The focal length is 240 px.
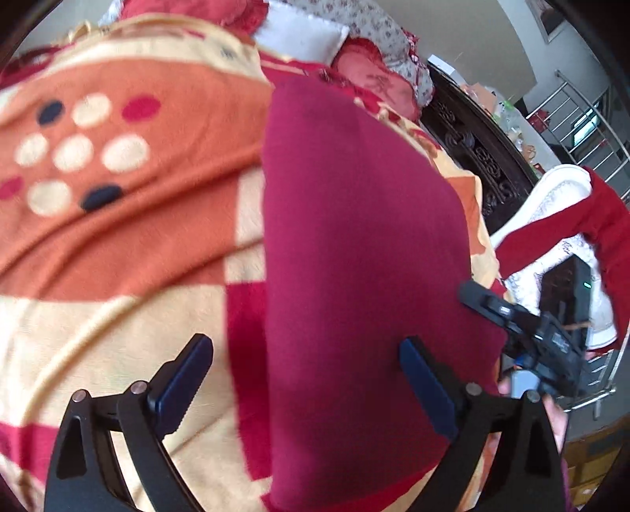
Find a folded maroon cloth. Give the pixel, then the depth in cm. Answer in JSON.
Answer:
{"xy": [354, 236], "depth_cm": 11.7}

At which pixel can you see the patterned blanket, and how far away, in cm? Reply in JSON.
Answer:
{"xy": [117, 256], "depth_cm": 10.7}

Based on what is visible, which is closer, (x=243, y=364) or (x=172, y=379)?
(x=172, y=379)

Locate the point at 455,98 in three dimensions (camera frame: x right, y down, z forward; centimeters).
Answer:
(75.5, -85.1, 79.6)

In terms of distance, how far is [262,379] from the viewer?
12.5 cm

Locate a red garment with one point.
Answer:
(606, 220)

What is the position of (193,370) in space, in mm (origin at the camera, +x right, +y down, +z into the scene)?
(-46, 42, 86)

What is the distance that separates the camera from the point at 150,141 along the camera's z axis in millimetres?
127

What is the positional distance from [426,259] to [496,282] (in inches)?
14.07

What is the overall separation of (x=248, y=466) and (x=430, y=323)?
0.133 meters

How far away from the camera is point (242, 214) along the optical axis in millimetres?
156

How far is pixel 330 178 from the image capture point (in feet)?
0.390

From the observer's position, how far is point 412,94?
659 mm

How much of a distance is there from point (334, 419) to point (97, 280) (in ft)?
0.467

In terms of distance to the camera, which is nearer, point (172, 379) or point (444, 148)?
point (172, 379)

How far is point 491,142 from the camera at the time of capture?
71.3cm

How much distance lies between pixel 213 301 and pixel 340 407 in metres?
0.088

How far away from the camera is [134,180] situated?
121mm

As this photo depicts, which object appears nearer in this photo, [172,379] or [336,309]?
[172,379]

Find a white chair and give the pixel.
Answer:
(551, 196)

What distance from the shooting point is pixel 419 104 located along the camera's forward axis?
80.2 centimetres
